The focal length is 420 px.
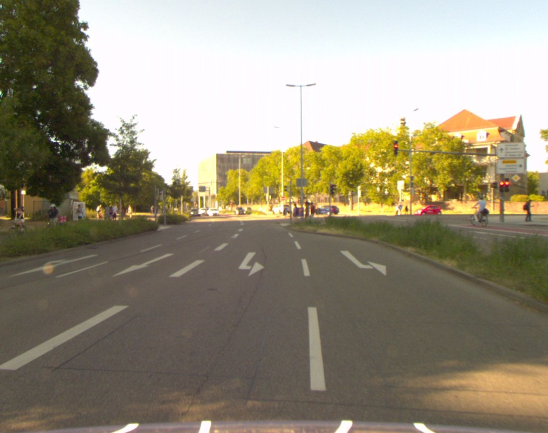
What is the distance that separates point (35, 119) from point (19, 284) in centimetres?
2062

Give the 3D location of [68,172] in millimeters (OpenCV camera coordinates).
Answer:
(-13784, -2905, 25803)

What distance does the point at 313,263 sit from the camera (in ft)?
40.3

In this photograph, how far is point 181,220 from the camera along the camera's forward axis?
3969 centimetres

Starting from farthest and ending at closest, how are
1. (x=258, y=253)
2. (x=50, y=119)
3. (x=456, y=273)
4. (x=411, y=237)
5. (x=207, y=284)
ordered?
(x=50, y=119) → (x=411, y=237) → (x=258, y=253) → (x=456, y=273) → (x=207, y=284)

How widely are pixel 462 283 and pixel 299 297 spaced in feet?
11.1

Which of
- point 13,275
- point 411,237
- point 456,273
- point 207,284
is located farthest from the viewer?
point 411,237

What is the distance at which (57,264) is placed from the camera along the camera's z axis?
1268 cm

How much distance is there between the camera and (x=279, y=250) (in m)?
16.0

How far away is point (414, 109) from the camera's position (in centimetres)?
5150

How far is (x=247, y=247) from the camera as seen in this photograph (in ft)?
56.4

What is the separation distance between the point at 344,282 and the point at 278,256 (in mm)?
4899

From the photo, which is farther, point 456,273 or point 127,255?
point 127,255

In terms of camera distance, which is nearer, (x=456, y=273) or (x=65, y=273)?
(x=456, y=273)

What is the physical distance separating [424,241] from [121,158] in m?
17.3

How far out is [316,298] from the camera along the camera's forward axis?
7807mm

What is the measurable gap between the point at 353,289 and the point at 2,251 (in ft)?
38.2

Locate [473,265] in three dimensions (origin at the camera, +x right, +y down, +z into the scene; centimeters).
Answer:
(498, 126, 1173)

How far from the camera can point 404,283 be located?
9320 millimetres

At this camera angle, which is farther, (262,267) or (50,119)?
(50,119)

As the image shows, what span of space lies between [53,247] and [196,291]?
30.9 feet

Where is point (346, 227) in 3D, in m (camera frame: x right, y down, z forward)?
(3.95, 0.66, 25.29)

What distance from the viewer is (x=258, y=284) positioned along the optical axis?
919cm
